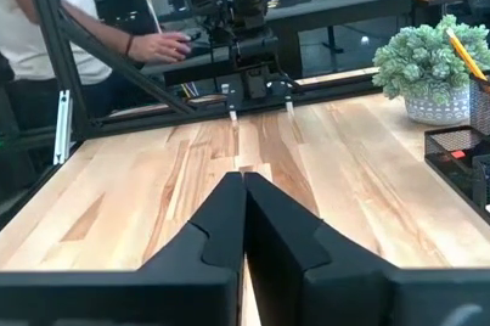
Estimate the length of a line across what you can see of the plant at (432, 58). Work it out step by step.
Physical size: about 10.5 cm
Edge pixels: (408, 27), (455, 89)
Size in pixels = sqrt((455 - 408)^2 + (89 - 27)^2) = 78 px
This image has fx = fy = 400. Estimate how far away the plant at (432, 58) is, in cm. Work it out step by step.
Depth = focal length * physical size / size in pixels = 400 * 10.5 / 78 = 53.8 cm
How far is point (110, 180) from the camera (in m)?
0.589
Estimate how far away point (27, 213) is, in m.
0.542
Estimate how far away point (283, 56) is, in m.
1.054
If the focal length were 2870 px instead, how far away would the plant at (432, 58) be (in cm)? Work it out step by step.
Depth = focal length * physical size / size in pixels = 2870 * 10.5 / 78 = 386.3 cm
